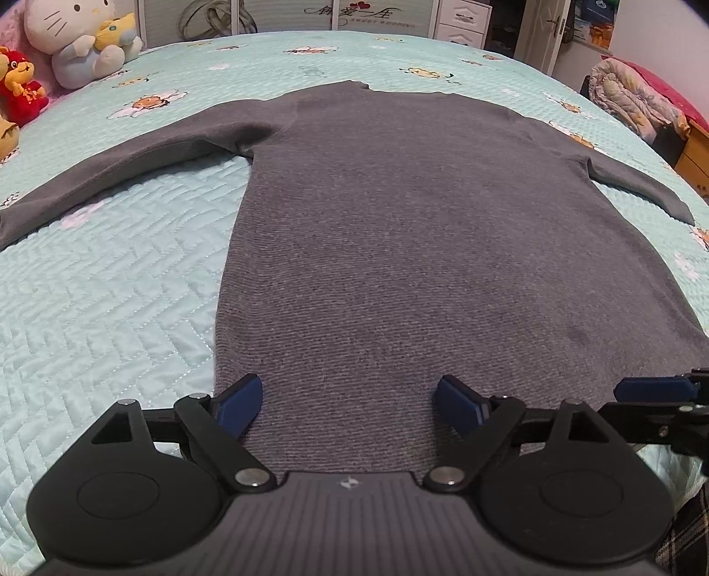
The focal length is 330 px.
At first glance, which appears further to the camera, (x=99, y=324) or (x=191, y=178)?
(x=191, y=178)

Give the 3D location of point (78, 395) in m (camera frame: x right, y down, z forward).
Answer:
(-0.144, 0.051, 0.127)

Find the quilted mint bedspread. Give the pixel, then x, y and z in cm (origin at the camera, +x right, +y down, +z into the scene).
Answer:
[106,301], at (-15.3, 0.1, 16.8)

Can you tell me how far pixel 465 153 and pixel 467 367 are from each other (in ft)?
0.795

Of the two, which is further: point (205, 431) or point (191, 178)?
point (191, 178)

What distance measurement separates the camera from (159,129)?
0.973ft

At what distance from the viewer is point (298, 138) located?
0.947 feet

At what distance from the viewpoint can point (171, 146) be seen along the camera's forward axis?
0.833 feet

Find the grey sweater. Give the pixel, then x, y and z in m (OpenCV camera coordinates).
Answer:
(434, 247), at (0.055, -0.033, 0.204)

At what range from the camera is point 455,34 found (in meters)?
1.712

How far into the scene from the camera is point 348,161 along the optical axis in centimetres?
26.6

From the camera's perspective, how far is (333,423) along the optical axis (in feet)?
0.434

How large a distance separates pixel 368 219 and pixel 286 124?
0.176 m

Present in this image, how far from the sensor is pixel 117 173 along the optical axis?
239 mm

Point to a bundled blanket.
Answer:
[633, 97]

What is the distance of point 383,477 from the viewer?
0.202ft

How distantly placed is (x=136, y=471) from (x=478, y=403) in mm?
105

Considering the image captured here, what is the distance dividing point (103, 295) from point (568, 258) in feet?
1.088

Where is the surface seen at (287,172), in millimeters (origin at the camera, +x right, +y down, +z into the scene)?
(-49, -102, 248)
